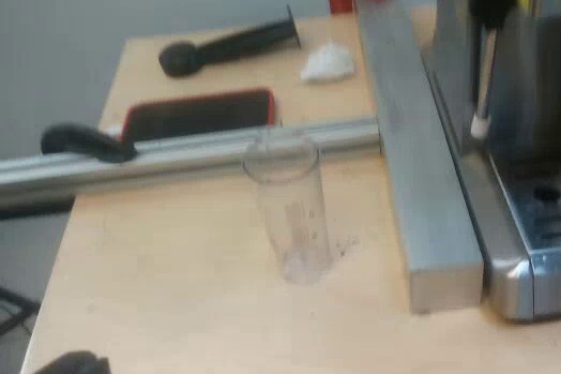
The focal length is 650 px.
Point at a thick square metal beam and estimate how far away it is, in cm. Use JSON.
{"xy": [413, 158], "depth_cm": 51.1}
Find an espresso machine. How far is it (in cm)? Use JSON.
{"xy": [514, 180], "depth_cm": 47.4}
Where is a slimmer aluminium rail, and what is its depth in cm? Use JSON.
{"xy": [193, 153], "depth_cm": 57.7}
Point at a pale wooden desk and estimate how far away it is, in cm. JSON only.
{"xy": [215, 329], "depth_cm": 47.3}
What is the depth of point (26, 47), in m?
1.147
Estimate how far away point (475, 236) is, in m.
0.456
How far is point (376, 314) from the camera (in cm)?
46.8
